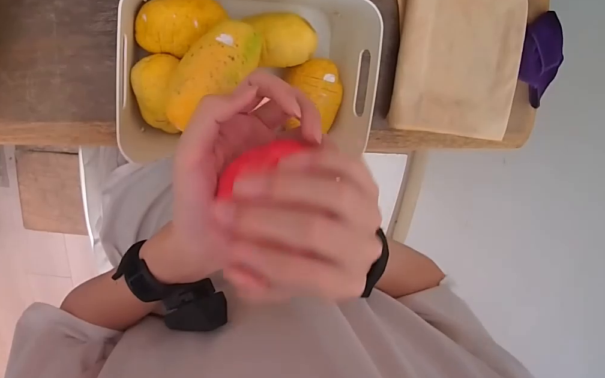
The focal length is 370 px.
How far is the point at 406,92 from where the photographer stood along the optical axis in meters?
0.463

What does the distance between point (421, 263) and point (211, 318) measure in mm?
268

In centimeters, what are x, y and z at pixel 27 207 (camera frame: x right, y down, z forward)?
(-88.7, 8.9, 96.8)

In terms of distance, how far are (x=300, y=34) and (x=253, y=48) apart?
0.062m

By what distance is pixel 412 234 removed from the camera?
5.207 feet

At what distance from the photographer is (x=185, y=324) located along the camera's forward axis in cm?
29.4

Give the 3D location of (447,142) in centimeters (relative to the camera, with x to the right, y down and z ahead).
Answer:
(23.3, -6.6, 55.5)

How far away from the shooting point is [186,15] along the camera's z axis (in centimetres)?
29.0

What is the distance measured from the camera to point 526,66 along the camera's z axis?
0.525m

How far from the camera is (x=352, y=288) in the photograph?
0.214m

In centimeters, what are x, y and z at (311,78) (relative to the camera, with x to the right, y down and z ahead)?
(1.1, -11.2, 36.7)

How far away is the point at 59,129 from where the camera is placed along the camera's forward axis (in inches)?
13.61

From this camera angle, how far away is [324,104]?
1.257ft

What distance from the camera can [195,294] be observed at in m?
0.275
